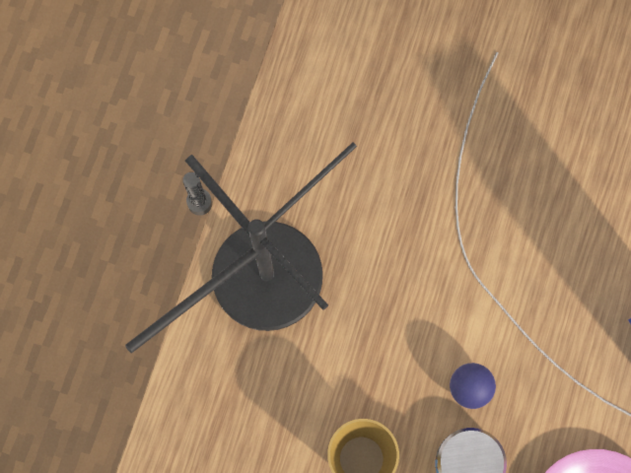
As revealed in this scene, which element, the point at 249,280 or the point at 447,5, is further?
the point at 447,5

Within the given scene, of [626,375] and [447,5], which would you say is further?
[447,5]

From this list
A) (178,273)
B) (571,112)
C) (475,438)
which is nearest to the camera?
(475,438)

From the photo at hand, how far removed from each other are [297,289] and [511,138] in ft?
1.15

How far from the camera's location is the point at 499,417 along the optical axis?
1524 mm

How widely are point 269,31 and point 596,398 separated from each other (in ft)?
4.17

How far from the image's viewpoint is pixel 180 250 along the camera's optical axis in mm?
2422

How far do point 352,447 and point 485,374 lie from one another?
18.9 centimetres

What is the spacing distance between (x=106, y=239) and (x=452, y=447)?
1.14m

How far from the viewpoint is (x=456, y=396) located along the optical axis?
149.1 centimetres

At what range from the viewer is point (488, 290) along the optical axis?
1.56 meters

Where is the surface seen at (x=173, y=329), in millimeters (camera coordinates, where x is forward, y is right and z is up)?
(1554, -182, -119)

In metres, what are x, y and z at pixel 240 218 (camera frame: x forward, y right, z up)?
(1.369, -0.085, 0.021)

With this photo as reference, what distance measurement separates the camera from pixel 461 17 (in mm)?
1654

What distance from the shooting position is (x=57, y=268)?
2416 mm

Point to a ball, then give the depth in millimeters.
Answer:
(472, 385), 1478 millimeters

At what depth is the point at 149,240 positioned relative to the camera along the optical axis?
2428 millimetres

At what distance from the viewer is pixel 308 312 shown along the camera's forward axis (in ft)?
5.10
